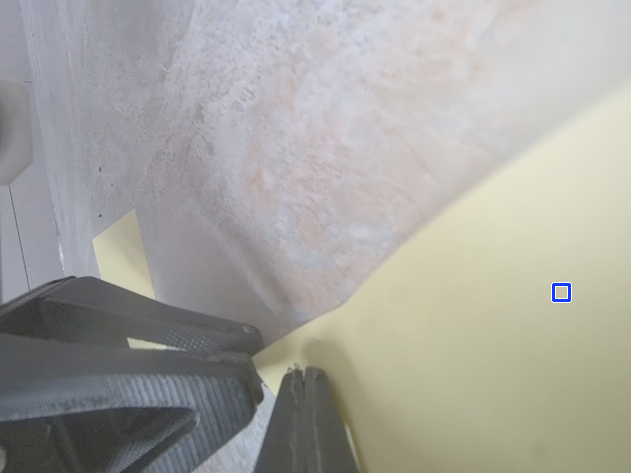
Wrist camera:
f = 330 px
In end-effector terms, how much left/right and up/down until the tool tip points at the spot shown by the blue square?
4.0 centimeters right, 5.2 centimeters up.
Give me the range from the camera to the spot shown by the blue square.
5.1 centimeters.
